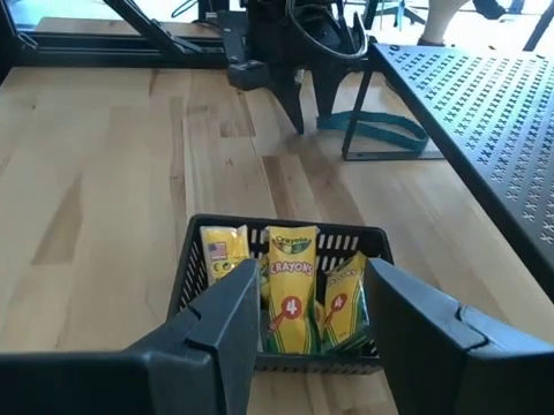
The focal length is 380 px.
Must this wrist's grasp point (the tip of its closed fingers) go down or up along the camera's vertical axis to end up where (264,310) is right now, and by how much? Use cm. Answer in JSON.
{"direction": "down", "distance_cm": 5.6}

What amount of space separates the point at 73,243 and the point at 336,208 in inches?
9.91

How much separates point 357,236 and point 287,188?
0.124 m

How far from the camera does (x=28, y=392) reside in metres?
0.036

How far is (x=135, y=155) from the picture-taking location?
1.378 ft

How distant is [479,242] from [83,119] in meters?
0.474

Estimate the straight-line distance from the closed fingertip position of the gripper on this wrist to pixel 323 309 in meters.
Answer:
0.168

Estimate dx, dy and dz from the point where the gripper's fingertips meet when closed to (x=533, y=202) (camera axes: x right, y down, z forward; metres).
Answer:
(0.138, -0.021, 0.105)

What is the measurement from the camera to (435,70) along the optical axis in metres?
0.336

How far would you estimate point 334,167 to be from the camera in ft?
1.448

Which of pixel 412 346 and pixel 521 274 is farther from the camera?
pixel 521 274

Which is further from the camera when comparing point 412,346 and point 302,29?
point 302,29

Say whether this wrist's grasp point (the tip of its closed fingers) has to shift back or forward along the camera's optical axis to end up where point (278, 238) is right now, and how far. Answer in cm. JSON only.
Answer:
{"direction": "forward", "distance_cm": 16.7}

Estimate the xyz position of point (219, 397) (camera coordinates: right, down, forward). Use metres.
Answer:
(-0.009, 0.031, 0.061)

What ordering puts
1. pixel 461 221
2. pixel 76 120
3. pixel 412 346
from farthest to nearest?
pixel 76 120 > pixel 461 221 > pixel 412 346

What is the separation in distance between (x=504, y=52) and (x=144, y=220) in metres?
0.408

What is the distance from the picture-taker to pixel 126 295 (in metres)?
0.297

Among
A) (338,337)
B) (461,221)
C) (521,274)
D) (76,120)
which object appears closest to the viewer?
(338,337)

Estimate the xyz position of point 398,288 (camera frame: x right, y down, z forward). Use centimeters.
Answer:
(2.7, 1.8, 8.2)

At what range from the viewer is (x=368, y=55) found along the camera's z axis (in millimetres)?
401

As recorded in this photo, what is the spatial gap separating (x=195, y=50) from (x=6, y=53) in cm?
25.5

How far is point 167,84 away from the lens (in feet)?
1.764

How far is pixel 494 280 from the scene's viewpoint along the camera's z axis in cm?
34.6

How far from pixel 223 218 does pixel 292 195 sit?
0.414ft

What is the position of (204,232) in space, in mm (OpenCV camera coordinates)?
(-53, 18, 277)

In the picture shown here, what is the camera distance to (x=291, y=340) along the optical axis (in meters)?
0.243

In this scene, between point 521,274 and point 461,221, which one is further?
point 461,221
